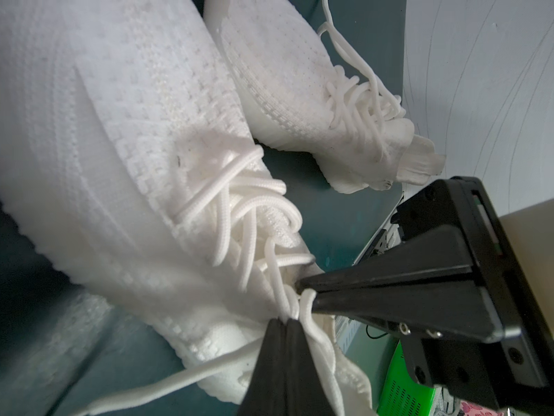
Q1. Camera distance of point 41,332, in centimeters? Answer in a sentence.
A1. Relative to the camera, point 41,332 sits at a depth of 9.7 centimeters.

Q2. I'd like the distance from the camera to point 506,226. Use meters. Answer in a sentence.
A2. The range from the camera to point 506,226 is 0.110 meters.

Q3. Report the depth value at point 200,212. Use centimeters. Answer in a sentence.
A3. Point 200,212 is at a depth of 8.7 centimeters.

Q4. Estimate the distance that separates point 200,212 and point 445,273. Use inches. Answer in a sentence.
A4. The 3D distance between point 200,212 and point 445,273 comes to 4.2 inches.

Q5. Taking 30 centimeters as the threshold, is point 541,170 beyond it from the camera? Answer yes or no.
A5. Yes

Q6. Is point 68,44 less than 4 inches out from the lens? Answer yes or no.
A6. Yes

